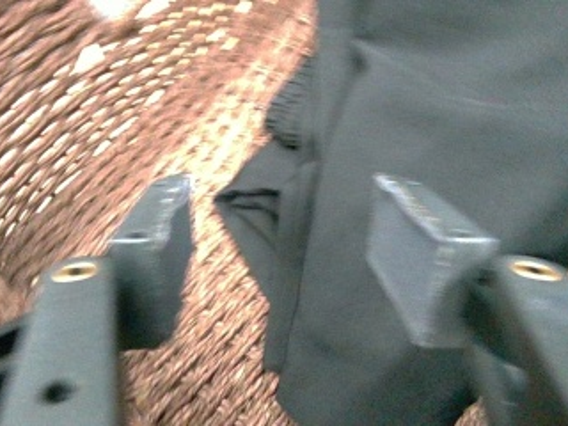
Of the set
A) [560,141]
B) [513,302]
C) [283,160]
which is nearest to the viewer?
[513,302]

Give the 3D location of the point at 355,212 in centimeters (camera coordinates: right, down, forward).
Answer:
(3.0, 0.0, 16.5)

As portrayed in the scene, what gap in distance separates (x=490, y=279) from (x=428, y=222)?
16 millimetres

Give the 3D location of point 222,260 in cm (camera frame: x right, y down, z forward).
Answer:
(-3.5, 2.7, 21.8)

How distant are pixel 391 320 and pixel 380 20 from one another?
0.458 ft

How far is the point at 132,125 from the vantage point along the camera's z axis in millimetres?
259

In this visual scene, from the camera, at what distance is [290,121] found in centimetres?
20.7

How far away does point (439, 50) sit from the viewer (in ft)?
0.591

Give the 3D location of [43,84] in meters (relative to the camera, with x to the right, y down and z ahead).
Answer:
(-0.128, -0.069, 0.196)

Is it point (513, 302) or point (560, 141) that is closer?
point (513, 302)

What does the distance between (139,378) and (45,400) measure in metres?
0.169

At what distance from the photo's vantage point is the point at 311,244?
0.547ft

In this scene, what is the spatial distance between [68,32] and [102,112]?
0.173 ft

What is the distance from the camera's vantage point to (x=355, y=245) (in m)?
0.163

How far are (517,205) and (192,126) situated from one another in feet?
0.627

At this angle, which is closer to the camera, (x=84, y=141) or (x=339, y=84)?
(x=339, y=84)

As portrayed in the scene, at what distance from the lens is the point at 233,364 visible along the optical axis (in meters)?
0.196

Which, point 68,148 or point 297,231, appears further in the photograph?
point 68,148

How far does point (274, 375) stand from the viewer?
0.631 ft

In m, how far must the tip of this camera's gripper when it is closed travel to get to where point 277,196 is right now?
0.082

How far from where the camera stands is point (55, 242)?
0.759ft

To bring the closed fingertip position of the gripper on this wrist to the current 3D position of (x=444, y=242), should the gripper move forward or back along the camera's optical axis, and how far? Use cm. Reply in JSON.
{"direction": "back", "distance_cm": 3.4}

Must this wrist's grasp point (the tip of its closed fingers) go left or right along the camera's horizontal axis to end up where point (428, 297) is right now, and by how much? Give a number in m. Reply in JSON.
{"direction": "right", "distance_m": 0.028}

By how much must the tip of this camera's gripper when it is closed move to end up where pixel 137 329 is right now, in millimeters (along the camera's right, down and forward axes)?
(-33, 23, -32)

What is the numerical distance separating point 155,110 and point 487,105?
202 millimetres

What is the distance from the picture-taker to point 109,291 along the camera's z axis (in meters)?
0.067

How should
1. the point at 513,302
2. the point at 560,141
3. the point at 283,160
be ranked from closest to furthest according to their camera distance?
the point at 513,302
the point at 560,141
the point at 283,160
